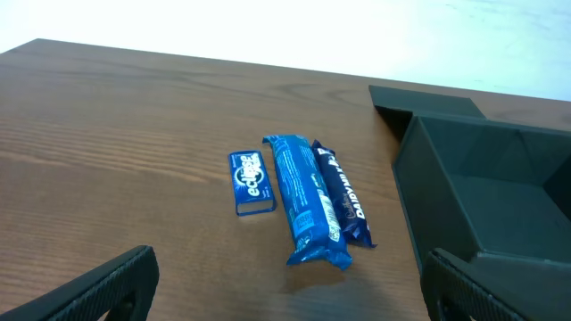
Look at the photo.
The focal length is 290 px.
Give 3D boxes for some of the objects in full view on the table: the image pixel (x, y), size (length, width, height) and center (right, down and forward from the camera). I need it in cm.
blue cookie package: [315, 228], [15.9, 5.1, 4.4], [1.4, 3.4, 29.7] cm

